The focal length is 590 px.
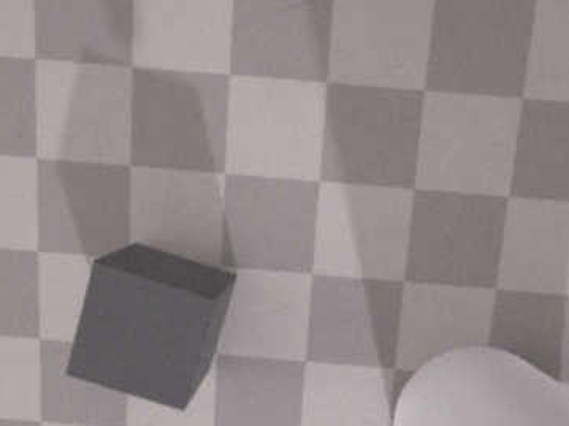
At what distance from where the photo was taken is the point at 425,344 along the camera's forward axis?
0.16 m

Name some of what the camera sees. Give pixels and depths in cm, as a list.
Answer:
- cube (149, 323): 13.8 cm

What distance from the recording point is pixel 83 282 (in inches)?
6.66

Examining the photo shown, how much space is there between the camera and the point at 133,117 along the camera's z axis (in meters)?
0.16

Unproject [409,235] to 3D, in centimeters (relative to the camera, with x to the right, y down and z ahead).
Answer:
(3.4, 0.6, 16.0)

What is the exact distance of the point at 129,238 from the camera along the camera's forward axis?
167 millimetres

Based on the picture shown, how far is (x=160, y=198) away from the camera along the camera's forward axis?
0.542ft

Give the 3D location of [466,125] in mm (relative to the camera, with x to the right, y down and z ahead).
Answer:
(48, -23, 156)

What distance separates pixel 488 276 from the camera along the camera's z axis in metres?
0.16

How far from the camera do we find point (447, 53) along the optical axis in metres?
0.15

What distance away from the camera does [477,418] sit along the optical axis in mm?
106
